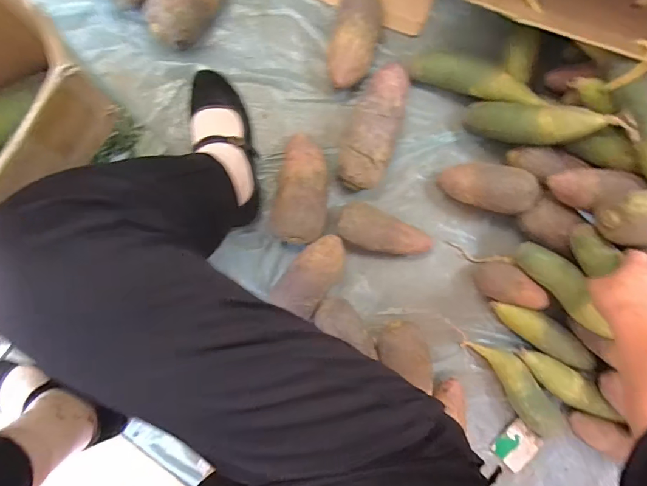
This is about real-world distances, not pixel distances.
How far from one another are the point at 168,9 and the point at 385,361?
59.9 cm

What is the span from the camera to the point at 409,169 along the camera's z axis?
0.703 m

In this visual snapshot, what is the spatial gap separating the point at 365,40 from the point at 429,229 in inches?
12.32

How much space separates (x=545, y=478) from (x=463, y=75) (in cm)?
69.8

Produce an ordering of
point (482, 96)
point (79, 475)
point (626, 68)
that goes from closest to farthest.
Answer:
1. point (79, 475)
2. point (626, 68)
3. point (482, 96)

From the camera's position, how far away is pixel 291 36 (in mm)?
672

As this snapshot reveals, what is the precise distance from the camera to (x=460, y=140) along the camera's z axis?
0.718 m

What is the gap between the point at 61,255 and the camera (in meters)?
0.249

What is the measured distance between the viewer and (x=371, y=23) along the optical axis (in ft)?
2.046

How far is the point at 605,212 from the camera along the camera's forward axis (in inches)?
22.30

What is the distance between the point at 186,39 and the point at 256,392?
0.524m

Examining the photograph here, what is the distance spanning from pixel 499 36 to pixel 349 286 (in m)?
0.490

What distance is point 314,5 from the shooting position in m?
0.674

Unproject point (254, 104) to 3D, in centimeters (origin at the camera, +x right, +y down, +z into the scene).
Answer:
(-11.1, -22.0, 65.3)

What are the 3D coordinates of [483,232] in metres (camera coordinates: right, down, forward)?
(0.277, -0.018, 0.712)

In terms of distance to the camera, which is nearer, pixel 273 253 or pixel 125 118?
pixel 125 118

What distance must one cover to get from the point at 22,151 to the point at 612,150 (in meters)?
0.726

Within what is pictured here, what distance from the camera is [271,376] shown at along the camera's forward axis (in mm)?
307

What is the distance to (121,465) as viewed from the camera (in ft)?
1.841

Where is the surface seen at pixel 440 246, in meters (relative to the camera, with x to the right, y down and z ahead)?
(0.198, 0.006, 0.694)

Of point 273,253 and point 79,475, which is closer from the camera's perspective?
point 79,475

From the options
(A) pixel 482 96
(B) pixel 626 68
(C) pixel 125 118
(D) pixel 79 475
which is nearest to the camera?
(C) pixel 125 118

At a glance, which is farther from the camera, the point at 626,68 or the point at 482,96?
the point at 482,96
